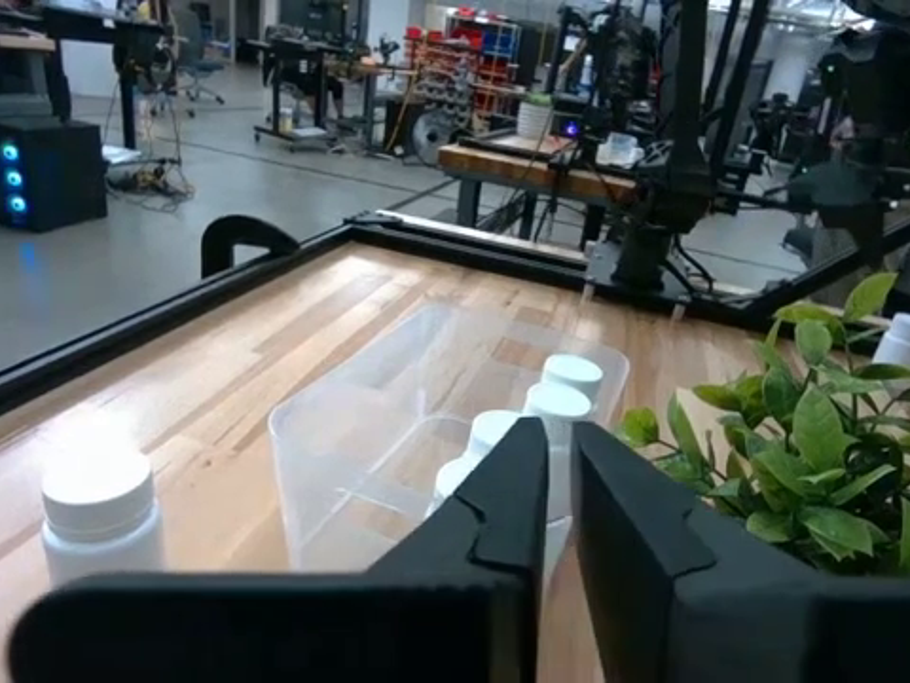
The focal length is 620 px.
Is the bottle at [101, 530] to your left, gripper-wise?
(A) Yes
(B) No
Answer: (A) Yes
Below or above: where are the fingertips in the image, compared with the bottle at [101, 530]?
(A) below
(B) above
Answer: (B) above
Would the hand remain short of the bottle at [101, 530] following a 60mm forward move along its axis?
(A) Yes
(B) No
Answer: (A) Yes
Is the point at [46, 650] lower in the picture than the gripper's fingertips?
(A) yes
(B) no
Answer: (A) yes
